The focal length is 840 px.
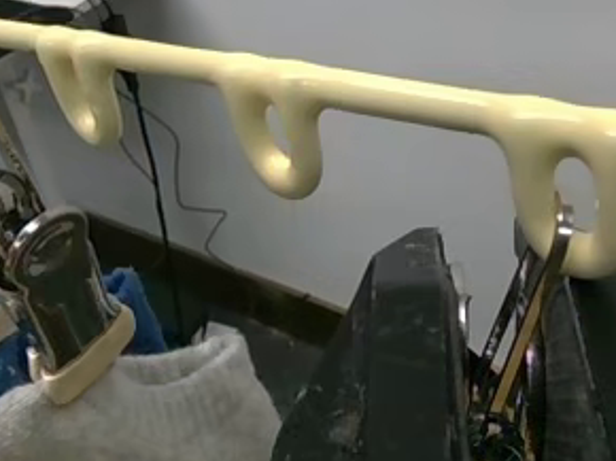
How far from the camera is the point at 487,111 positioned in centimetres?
8.0

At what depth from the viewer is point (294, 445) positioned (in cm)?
7.0

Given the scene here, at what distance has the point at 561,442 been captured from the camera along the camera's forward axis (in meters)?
0.075

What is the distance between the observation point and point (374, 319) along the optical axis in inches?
3.07

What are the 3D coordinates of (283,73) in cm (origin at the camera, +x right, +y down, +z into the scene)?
(-0.3, -1.7, 9.0)

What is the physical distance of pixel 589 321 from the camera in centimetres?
7.5

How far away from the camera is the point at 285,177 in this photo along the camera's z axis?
0.098 metres

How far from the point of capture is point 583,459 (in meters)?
0.068

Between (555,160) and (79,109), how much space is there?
0.228ft

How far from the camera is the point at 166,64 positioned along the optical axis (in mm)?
102

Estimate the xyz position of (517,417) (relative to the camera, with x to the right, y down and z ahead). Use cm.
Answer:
(2.3, 2.0, 8.9)

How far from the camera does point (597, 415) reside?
2.62 inches

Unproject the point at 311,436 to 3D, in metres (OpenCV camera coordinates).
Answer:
(0.000, 0.017, 0.070)
